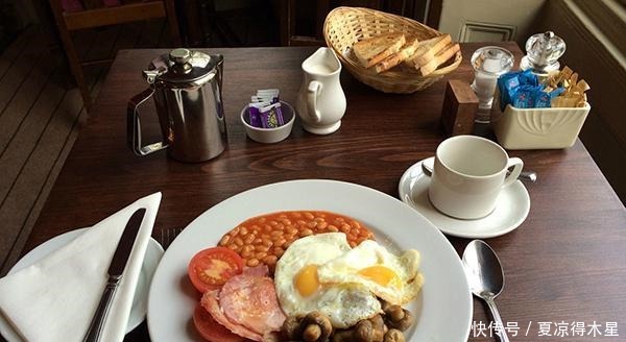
### the depth at the white teacup?
a. 1666 millimeters
b. 847 millimeters
c. 430 millimeters
b

### What is the distance between the fried egg seen at x=315, y=292 and the stainless steel coffee pot seen at x=183, y=106, measured point to point?
a. 283 millimeters
b. 152 millimeters
c. 43 millimeters
d. 81 millimeters
a

### Give the 3D distance separating the spot at pixel x=286, y=140 and the spot at pixel x=600, y=233.
a. 184 millimeters
b. 401 millimeters
c. 84 millimeters
b

